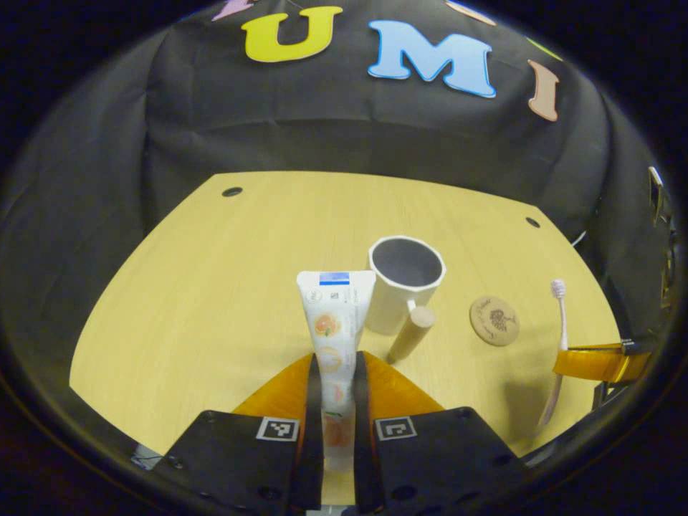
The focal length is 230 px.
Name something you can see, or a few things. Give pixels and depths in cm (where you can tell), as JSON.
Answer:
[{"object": "white cup", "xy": [403, 281]}, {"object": "toothbrush", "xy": [558, 289]}, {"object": "white toothpaste tube", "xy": [333, 322], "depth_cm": 11.4}, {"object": "light wooden table", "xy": [223, 287], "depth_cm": 31.0}, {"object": "wooden peg handle", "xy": [411, 334], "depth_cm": 19.1}]

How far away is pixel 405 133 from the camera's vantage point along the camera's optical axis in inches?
23.41

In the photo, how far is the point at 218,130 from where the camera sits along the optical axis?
24.13 inches

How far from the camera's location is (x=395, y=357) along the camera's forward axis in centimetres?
23.3

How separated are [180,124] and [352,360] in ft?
3.37

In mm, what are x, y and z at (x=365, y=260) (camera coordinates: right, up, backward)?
(35, -5, -379)

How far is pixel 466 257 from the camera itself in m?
0.40

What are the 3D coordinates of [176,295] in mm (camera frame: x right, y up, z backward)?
(-262, -65, -285)

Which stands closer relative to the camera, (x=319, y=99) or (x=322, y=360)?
(x=322, y=360)

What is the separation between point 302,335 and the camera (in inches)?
10.41

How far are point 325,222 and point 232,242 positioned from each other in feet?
0.62

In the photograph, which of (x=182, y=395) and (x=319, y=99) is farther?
(x=319, y=99)

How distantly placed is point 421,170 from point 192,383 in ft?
2.67

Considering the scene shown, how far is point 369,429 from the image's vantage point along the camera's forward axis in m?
0.07

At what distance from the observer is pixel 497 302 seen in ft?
1.05

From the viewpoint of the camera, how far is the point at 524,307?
12.30 inches

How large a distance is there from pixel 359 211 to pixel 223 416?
19.10 inches

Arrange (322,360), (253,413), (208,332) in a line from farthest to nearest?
(208,332), (322,360), (253,413)
